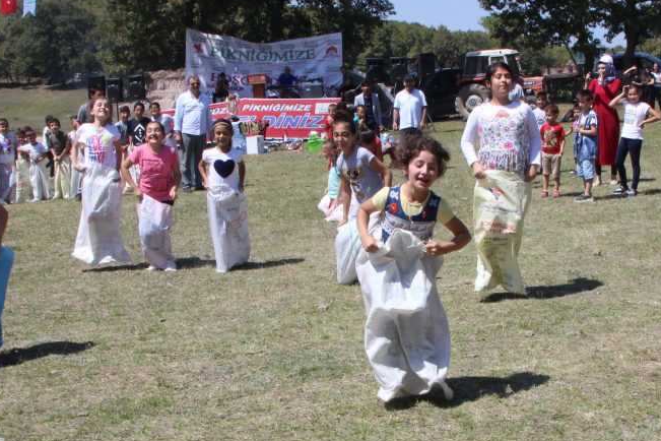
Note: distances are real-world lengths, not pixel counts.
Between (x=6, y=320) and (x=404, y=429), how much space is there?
5.10m

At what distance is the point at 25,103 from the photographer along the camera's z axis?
2755 inches

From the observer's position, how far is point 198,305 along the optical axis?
32.7 feet

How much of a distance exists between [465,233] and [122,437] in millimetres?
2320

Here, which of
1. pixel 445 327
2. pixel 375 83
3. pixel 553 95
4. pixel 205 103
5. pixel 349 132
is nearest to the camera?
pixel 445 327

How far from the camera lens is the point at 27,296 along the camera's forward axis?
1097 centimetres

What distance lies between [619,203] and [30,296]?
27.4 feet

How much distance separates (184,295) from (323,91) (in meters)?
22.4

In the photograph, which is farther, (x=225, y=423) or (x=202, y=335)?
(x=202, y=335)

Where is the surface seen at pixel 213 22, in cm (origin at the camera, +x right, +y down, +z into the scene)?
(-473, -799, 4375)

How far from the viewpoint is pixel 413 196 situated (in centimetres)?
631

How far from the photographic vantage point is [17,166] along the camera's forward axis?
21.5 metres

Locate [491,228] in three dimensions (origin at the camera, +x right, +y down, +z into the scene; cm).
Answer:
(136, 6, 913)

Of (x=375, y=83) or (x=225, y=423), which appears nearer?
(x=225, y=423)

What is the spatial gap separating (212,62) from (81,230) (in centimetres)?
2267

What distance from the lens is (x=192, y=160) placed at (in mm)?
19783

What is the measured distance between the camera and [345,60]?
5240 cm

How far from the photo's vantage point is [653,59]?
1677 inches

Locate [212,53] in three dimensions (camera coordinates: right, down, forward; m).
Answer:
(-3.74, -5.30, 34.30)

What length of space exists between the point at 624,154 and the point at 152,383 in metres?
10.4

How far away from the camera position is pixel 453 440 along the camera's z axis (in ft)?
18.9

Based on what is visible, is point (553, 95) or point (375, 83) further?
point (553, 95)

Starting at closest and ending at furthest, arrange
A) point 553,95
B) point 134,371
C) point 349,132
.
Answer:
point 134,371 < point 349,132 < point 553,95
